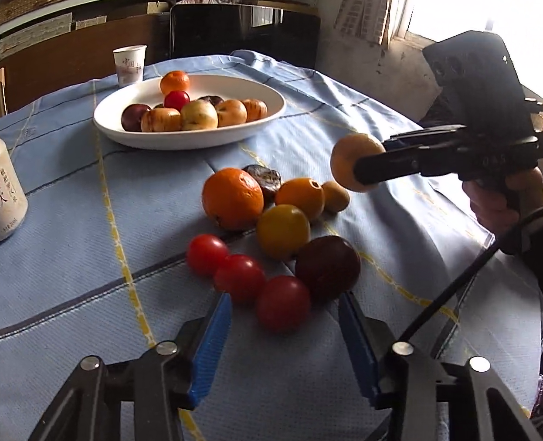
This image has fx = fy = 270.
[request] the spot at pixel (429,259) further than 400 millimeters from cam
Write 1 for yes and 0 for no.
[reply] 0
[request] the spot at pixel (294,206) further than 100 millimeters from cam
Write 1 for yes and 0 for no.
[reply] 1
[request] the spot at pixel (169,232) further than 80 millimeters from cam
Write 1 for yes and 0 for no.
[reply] 1
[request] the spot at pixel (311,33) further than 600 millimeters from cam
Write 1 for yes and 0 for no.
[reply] 1
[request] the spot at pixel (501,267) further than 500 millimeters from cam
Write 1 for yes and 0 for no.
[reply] 0
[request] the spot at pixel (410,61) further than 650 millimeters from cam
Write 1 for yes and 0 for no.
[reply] 1
